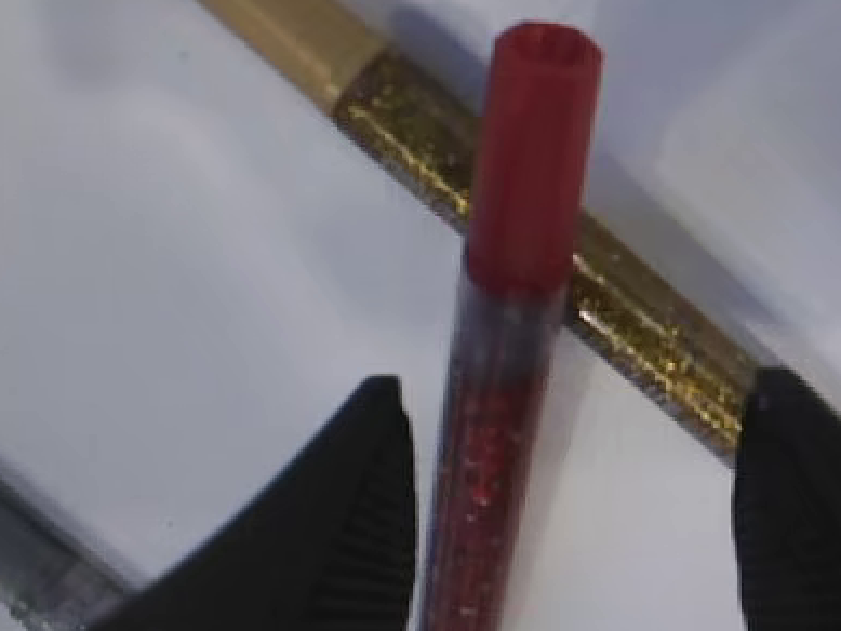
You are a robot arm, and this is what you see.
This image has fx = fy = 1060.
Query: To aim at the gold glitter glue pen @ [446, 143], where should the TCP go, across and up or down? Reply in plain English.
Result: Lining up the fingers on the gold glitter glue pen @ [446, 143] means moving them 1.6 cm to the left and 1.8 cm up.
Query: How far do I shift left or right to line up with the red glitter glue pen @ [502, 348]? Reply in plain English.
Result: Relative to the jaws, the side-to-side position of the red glitter glue pen @ [502, 348] is 0.8 cm to the left.
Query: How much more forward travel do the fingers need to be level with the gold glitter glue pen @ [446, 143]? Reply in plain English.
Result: Along the gripper's pointing direction, the gold glitter glue pen @ [446, 143] lies ahead of the fingertips by 3.5 cm.
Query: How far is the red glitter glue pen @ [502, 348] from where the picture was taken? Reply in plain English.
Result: The depth at the red glitter glue pen @ [502, 348] is 14.1 cm.
